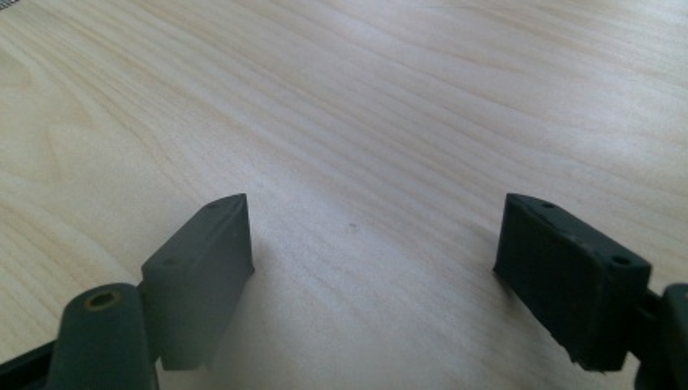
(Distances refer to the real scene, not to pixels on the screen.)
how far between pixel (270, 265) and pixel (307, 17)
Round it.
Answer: I'd say 12 centimeters.
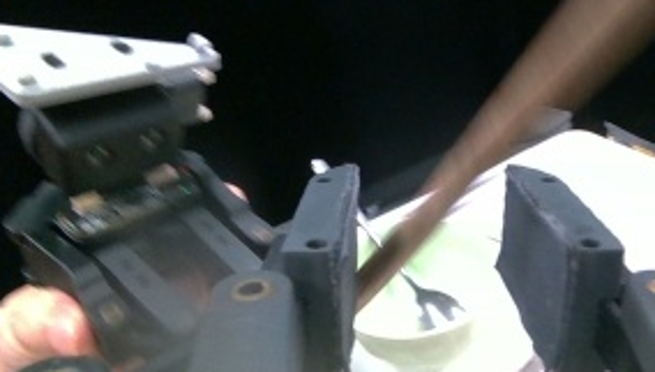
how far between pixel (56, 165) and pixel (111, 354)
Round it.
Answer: I'd say 6 centimeters.
